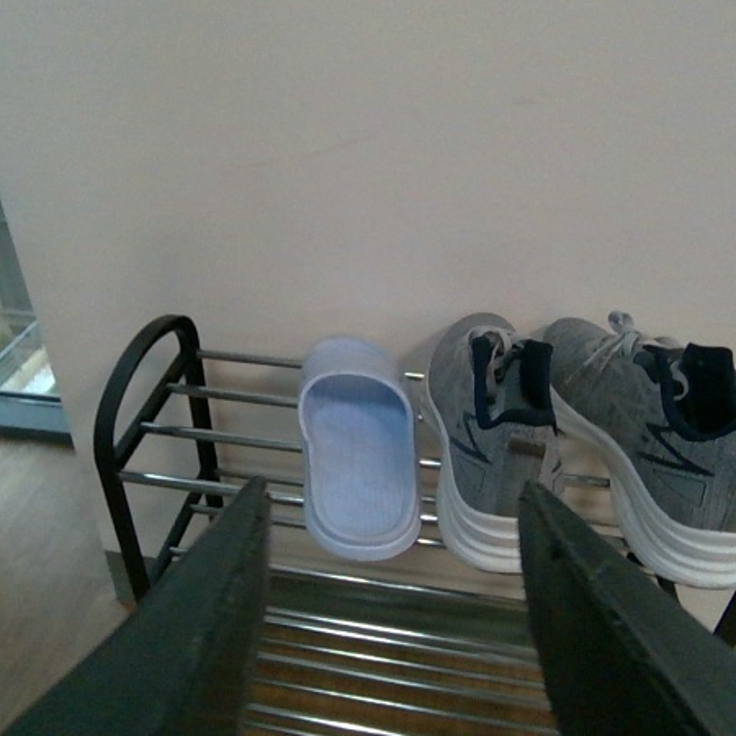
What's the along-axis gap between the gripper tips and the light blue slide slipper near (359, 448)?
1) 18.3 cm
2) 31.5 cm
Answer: 2
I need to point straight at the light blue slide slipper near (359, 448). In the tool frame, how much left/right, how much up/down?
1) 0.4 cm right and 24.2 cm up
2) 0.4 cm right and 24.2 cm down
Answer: 2
